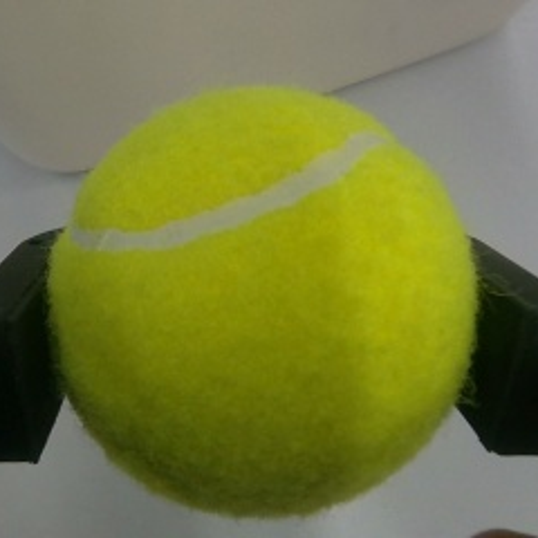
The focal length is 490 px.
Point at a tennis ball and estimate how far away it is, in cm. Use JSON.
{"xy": [261, 267], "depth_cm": 6.2}
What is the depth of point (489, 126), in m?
0.220
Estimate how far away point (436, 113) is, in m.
0.223
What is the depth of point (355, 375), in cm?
6.1
